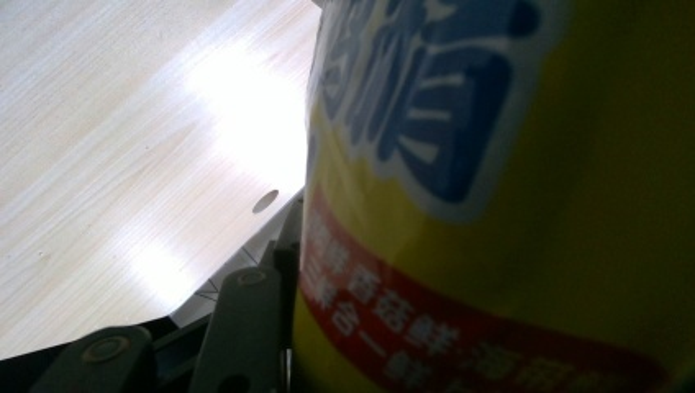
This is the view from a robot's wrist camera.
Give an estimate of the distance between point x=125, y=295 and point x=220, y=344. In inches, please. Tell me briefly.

approx 16.5 inches

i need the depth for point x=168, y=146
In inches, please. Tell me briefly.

Somewhere near 11.5 inches.

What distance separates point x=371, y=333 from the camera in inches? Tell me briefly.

Around 2.4 inches.

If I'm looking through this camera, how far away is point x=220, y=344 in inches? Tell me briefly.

Estimated at 2.6 inches.

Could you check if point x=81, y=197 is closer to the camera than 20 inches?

Yep.

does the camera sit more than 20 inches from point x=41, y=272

Nope.

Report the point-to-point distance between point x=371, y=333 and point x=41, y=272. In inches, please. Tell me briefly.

Straight line: 13.6 inches.

